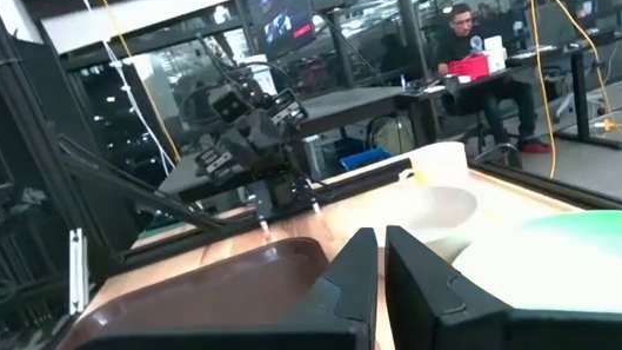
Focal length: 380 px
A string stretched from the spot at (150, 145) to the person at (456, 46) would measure 2.79 meters.
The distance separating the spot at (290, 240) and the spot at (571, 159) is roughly 2.94 meters.
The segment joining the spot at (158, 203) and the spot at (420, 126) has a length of 2.28 meters.
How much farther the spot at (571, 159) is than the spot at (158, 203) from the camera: 1.98 meters.
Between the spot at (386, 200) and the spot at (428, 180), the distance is 0.14 meters.
